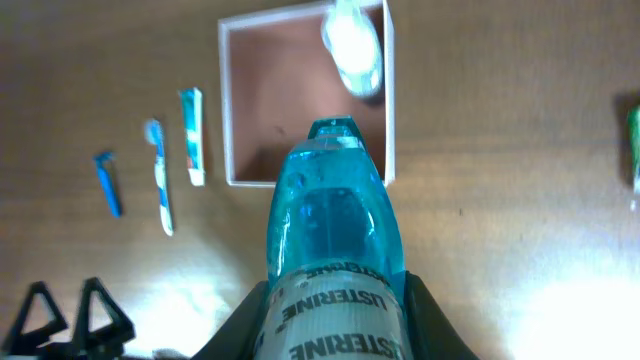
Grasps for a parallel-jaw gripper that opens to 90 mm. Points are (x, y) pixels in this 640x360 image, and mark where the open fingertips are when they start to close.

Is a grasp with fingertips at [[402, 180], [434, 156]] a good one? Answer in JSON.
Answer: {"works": false, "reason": "misses"}

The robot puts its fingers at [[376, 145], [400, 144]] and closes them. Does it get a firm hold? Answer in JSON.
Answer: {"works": true}

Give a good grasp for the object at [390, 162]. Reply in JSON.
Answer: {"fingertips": [[378, 151], [400, 151]]}

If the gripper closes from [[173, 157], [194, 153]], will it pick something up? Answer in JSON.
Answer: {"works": false, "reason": "finger_hits_object"}

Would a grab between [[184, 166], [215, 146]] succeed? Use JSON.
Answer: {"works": true}

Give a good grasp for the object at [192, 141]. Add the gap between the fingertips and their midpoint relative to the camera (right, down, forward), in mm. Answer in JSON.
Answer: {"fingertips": [[181, 142], [215, 131]], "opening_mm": 67, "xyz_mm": [-186, -66, 506]}

